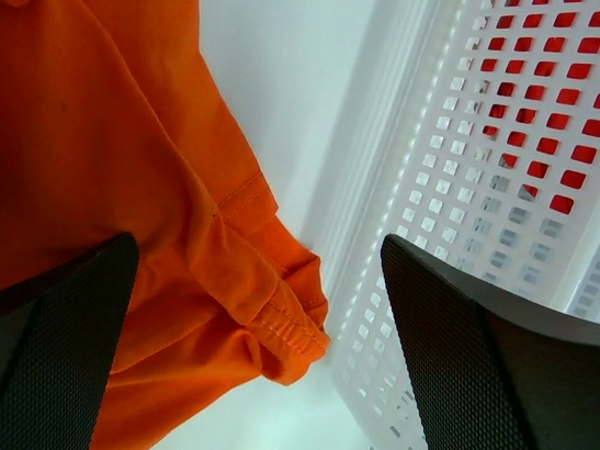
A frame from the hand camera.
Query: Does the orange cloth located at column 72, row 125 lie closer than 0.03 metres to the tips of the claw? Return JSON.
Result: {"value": false}
